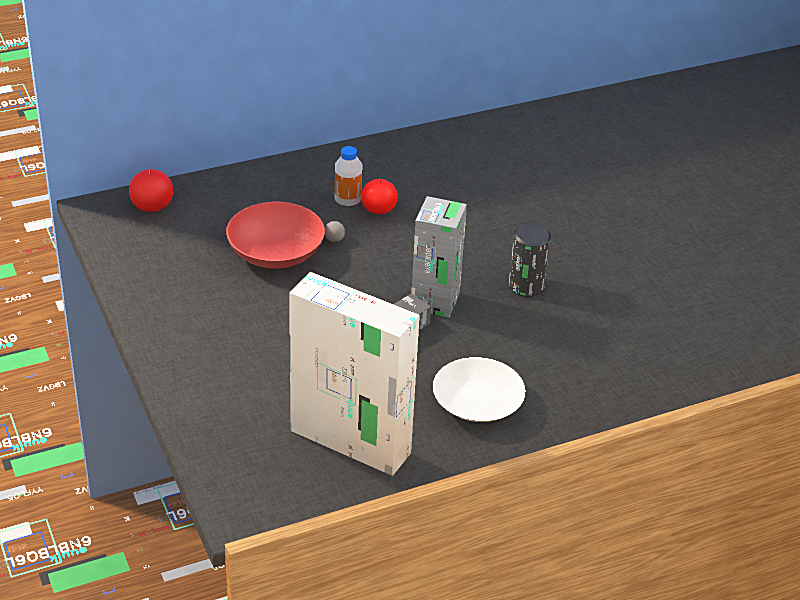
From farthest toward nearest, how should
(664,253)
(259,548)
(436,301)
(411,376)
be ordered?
(664,253) → (436,301) → (411,376) → (259,548)

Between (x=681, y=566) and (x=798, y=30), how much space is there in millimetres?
1457

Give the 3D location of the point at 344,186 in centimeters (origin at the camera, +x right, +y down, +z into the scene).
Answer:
(-10.7, -21.9, 291.4)

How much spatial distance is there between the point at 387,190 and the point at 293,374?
624mm

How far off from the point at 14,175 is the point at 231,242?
1866 mm

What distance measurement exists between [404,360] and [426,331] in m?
0.41

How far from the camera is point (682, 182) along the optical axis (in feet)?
10.00

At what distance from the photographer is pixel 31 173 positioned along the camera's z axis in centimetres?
442.3

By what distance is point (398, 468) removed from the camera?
240.4 centimetres

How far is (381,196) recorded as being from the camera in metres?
2.88

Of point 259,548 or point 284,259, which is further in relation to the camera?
point 284,259

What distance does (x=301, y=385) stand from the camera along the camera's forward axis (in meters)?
2.38

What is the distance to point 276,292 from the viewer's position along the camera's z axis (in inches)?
107.53

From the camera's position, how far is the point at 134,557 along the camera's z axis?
3.33 metres

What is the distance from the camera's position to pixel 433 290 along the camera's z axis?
2.67 metres

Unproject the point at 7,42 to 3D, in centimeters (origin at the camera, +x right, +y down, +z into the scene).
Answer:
(-129.7, -85.1, 498.7)

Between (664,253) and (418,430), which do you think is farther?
(664,253)
